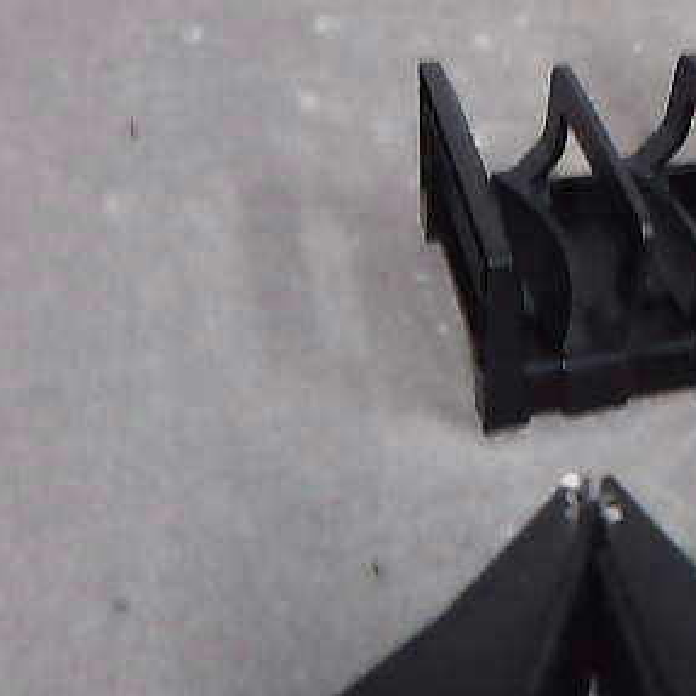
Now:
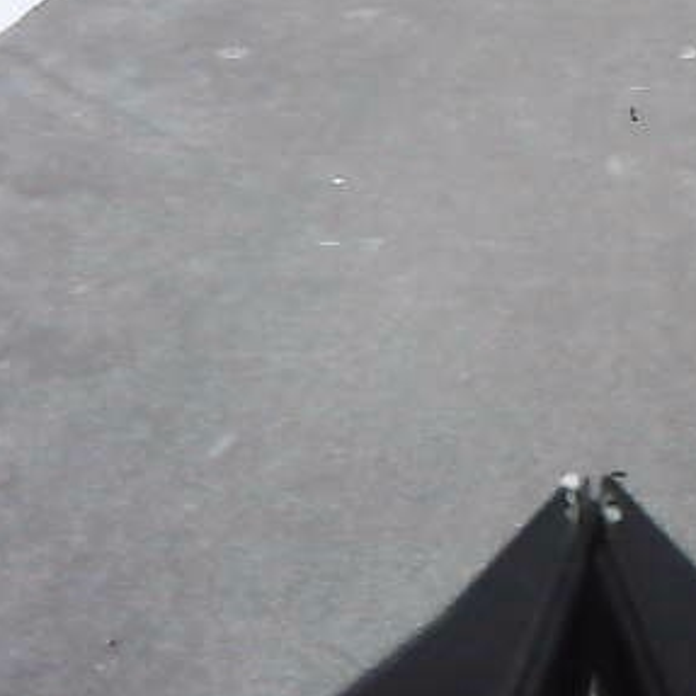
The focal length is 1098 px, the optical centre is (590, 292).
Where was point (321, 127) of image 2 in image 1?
out of view
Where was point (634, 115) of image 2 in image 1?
[133, 130]
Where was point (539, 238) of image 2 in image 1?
[28, 319]
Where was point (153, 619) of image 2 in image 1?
out of view
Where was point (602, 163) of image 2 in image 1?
[98, 204]
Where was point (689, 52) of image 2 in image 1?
[195, 33]
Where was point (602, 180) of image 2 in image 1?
[99, 228]
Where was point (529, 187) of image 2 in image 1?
[15, 249]
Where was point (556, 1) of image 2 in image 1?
out of view
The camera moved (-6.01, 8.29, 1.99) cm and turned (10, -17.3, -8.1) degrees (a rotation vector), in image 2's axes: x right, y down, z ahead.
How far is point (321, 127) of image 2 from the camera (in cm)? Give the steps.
Same point in image 1: out of view, so can't triangulate
Depth: about 49.4 cm
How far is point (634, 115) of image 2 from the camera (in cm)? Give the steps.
Same point in image 1: (133, 130)
Lens distortion: small
Corrected for the turn = (133, 130) rotated by (-10, 17.3, 8.1) degrees = (503, 293)
Disparity in y = 293 - 115 = 178 px
Pixels from centre = 293 - 292 = 1 px
Depth = (focal length * move down - pixels from centre * move ahead) / disparity = (1098 * 8.29 - 1 * 1.99) / 178 = (9102.42 - 1.99) / 178 = 9100.43 / 178 = 51.1 cm
